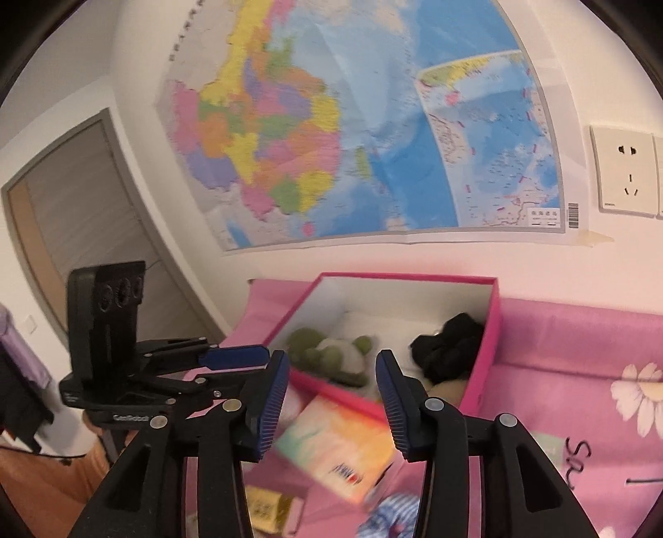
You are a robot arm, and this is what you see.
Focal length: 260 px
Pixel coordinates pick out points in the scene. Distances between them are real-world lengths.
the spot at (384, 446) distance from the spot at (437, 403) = 16.6 cm
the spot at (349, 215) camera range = 37.3 cm
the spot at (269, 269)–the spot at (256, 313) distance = 12.1 cm
